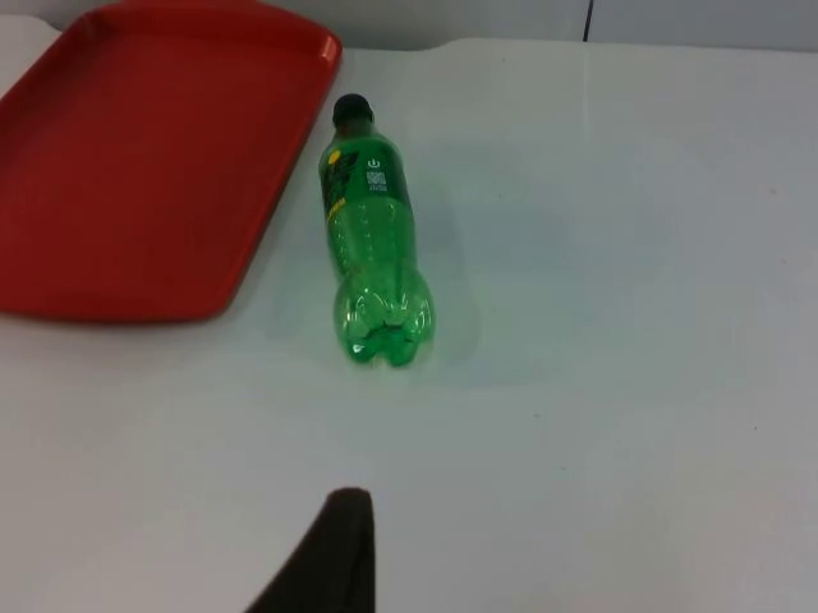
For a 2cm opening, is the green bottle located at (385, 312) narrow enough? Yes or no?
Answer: No
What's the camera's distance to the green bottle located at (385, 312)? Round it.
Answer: Depth: 0.46m.
